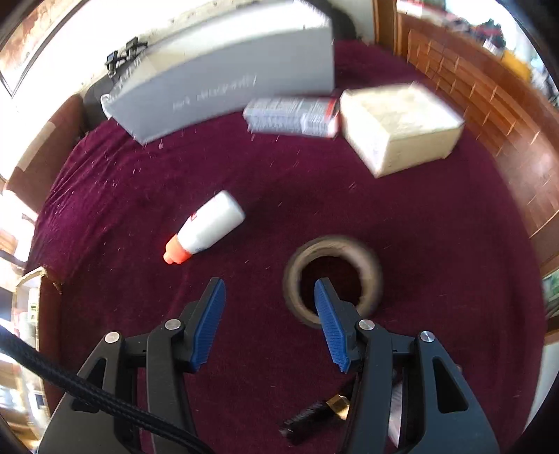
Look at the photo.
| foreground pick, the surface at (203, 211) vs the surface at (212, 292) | The surface at (212, 292). |
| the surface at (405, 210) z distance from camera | 14 centimetres. |
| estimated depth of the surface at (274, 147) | 20 centimetres. |
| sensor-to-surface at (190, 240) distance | 15 centimetres. |
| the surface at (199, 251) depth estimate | 16 centimetres. |
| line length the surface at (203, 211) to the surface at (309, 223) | 8 centimetres. |
